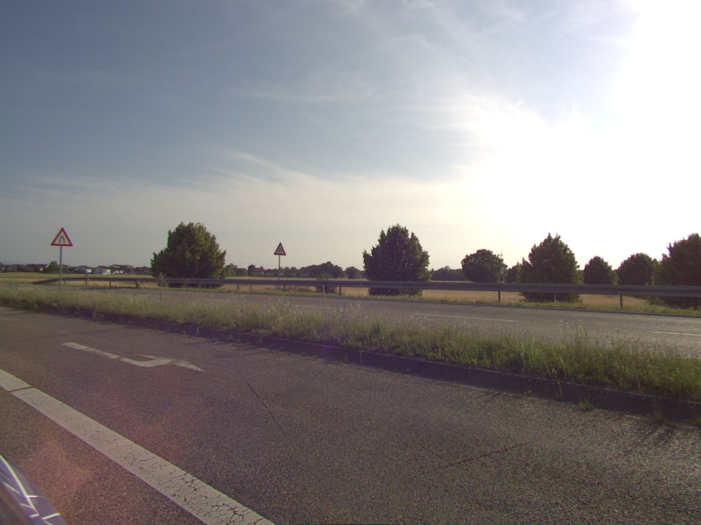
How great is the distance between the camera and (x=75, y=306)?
48.7 feet

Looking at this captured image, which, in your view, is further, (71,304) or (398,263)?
(398,263)

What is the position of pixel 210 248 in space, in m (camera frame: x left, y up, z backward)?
(11.59, 1.11, -36.69)

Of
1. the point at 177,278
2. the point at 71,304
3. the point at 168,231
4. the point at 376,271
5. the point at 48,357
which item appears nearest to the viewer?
the point at 48,357

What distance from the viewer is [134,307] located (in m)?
13.0

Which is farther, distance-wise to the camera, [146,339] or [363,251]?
[363,251]

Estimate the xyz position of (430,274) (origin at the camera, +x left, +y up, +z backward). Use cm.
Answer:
(-574, -81, -3100)

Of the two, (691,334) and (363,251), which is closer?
(691,334)

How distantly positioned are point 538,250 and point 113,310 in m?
28.3

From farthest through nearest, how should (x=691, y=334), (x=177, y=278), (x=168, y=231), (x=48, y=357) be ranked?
(x=168, y=231) > (x=177, y=278) > (x=691, y=334) > (x=48, y=357)

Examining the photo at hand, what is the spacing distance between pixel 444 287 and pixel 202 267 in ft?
80.1

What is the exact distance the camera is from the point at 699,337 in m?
8.18

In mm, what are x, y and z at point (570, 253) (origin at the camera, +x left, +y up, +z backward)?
(-16435, 699, -32142)

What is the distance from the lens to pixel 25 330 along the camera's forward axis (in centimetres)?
1124

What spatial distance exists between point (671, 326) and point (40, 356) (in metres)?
12.8

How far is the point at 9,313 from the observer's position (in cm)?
1572

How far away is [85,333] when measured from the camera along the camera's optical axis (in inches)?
413

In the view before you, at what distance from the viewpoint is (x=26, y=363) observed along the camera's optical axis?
23.4ft

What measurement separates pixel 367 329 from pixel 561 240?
28.6 metres

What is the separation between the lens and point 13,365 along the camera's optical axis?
7.06 metres

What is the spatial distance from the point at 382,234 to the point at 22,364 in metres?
26.2

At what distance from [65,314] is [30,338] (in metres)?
5.22

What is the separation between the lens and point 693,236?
36.4 metres
